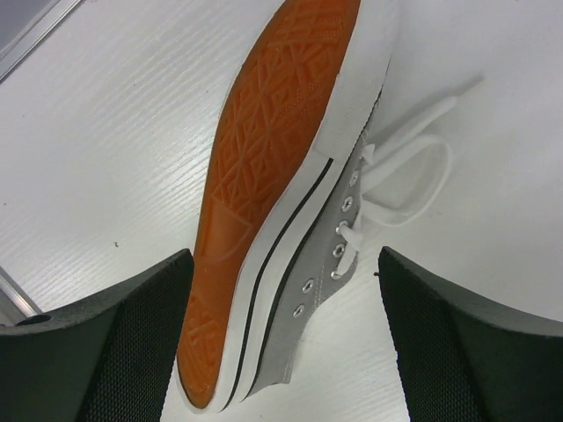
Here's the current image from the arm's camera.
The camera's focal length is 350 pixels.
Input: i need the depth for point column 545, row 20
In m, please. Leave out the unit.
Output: 0.182
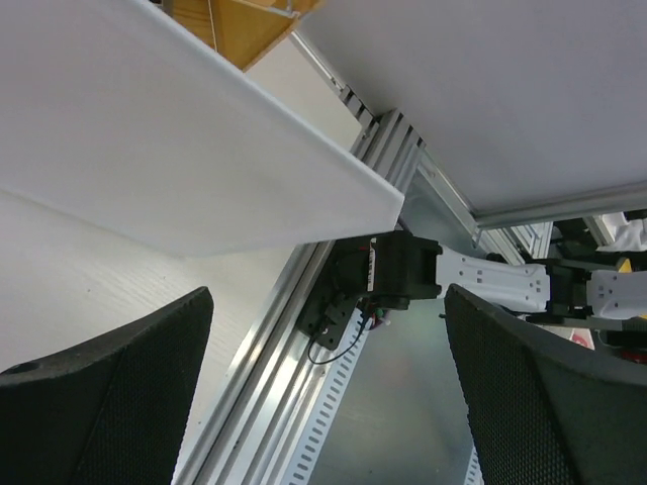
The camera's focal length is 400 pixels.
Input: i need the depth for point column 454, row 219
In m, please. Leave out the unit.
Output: 0.751
